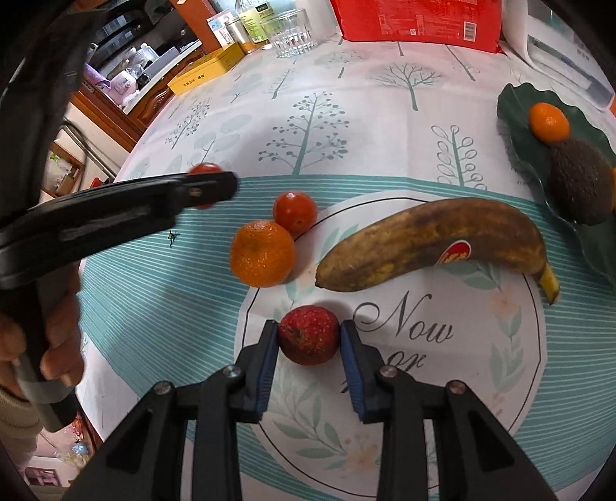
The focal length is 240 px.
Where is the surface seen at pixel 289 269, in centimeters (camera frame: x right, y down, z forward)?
(-1.1, 0.3, 13.6)

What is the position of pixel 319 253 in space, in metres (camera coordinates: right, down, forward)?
(0.007, -0.007, 0.150)

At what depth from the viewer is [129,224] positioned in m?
0.061

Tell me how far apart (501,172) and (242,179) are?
0.720 feet

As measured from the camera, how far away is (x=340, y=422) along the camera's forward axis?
0.112m

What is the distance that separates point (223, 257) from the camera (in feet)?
0.571

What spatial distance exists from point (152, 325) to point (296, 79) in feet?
1.099

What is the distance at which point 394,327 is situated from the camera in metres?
0.122

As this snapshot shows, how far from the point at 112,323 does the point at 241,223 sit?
0.213 metres

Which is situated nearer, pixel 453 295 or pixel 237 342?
pixel 453 295

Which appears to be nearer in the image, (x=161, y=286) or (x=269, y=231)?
(x=269, y=231)

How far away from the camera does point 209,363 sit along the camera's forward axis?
0.488 feet

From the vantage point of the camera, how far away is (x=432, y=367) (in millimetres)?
107

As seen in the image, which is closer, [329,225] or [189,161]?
[329,225]

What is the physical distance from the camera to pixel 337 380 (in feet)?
0.398

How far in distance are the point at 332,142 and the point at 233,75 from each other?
0.340 metres

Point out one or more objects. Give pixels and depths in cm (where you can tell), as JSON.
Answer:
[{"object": "brown banana", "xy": [431, 243], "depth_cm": 10.1}, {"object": "small tomato", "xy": [294, 211], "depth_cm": 14.0}, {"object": "red lychee", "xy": [308, 334], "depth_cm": 11.1}, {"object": "dark green leaf plate", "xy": [512, 100]}, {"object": "avocado", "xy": [578, 181]}]

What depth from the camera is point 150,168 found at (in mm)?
287
